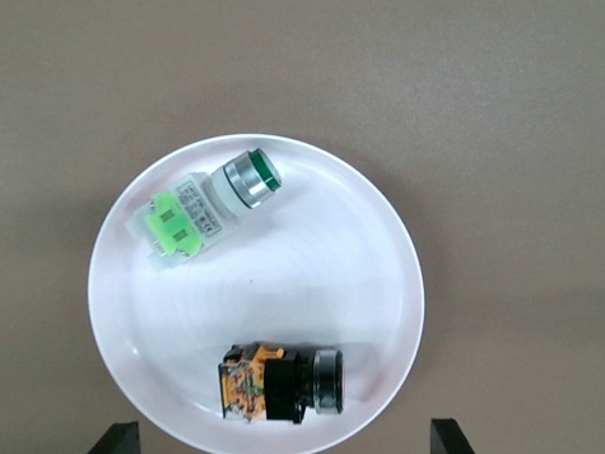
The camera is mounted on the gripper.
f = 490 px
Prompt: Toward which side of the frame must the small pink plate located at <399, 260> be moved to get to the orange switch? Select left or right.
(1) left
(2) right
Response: (1) left

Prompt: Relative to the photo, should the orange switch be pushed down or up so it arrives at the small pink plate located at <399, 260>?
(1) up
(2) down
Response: (1) up

